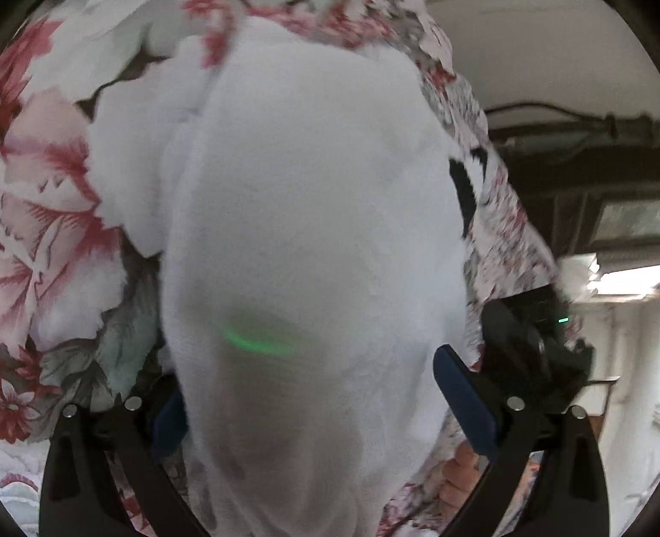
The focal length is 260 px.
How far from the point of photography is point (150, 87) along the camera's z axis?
0.045m

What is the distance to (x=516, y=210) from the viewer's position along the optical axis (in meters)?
0.358

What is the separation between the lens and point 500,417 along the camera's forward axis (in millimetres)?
61

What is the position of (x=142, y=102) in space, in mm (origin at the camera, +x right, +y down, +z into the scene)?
(-50, -45, 46)

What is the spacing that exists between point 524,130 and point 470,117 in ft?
1.290

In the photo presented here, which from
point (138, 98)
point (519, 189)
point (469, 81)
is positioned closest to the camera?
point (138, 98)

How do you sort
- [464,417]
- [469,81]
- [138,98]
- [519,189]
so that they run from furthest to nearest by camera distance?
[519,189]
[469,81]
[464,417]
[138,98]

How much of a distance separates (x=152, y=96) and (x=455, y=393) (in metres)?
0.145

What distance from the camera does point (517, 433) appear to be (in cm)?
5.1

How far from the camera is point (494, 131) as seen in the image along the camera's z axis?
485mm

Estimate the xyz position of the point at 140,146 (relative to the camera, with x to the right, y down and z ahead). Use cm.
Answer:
(-5.0, -3.3, 5.1)

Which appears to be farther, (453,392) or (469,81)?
(469,81)

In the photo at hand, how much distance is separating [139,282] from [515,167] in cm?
97.6

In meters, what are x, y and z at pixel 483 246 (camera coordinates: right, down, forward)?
(0.204, -0.030, 0.304)

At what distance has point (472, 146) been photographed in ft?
0.655

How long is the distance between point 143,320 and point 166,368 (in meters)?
0.018

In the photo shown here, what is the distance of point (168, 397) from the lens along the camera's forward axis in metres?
0.063

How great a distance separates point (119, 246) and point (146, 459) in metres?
0.057

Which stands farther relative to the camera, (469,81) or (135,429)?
(469,81)

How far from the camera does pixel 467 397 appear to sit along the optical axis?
80 millimetres

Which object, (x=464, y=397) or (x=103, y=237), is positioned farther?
(x=464, y=397)

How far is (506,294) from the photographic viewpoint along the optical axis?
44.1cm

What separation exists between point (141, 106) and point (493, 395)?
142 millimetres
